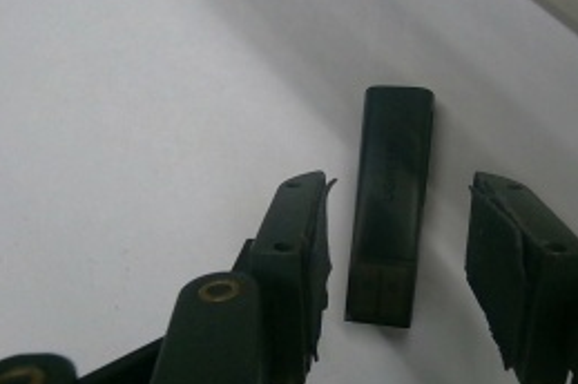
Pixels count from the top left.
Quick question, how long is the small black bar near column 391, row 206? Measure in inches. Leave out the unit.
2.4

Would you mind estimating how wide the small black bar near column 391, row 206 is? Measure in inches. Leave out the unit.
0.6

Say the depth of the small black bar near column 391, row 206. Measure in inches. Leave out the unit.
4.7

